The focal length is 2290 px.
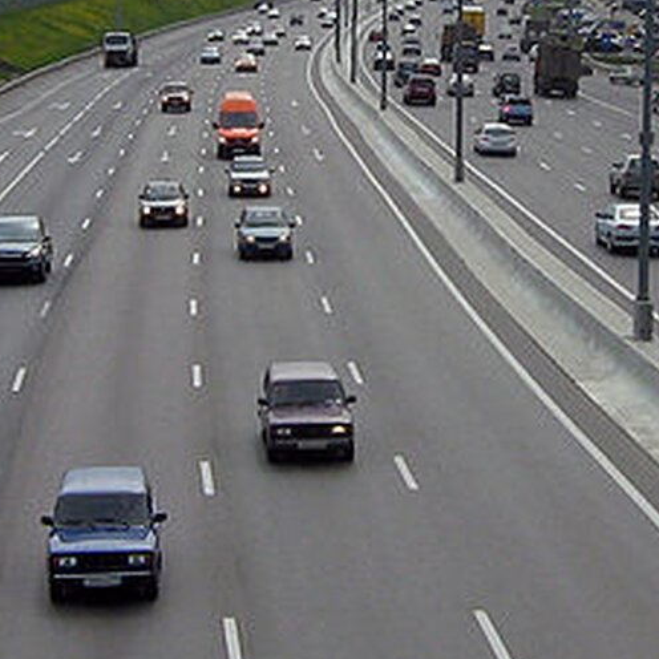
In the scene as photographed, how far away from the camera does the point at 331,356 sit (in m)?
40.7

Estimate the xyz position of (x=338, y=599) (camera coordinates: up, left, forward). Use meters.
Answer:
(-2.84, -0.09, 24.32)

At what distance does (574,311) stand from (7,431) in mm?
13049

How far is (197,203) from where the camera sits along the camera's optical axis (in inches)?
2647

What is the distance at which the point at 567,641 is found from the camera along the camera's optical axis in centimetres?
2256

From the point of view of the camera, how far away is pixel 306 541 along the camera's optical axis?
27.2m

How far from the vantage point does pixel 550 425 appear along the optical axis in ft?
113

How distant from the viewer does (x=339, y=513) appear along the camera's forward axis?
28.7 meters

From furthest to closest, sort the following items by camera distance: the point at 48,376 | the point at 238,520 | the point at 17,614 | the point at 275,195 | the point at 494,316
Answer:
1. the point at 275,195
2. the point at 494,316
3. the point at 48,376
4. the point at 238,520
5. the point at 17,614

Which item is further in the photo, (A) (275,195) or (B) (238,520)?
(A) (275,195)

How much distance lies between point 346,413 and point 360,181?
140 feet

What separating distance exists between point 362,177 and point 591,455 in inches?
1717

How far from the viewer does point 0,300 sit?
48.1m

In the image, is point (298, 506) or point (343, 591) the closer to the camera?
point (343, 591)

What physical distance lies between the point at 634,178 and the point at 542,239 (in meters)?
9.13

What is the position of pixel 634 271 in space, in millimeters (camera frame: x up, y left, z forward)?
(1334, -7067, 52886)

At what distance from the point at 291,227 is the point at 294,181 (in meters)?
17.5

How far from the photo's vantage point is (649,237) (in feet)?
138

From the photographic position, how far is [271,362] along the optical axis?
132ft

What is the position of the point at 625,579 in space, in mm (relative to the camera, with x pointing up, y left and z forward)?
(-2720, -3219, 25053)

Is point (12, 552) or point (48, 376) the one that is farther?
point (48, 376)

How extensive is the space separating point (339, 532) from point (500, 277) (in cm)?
2362

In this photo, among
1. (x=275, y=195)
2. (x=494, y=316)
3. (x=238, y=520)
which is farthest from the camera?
(x=275, y=195)
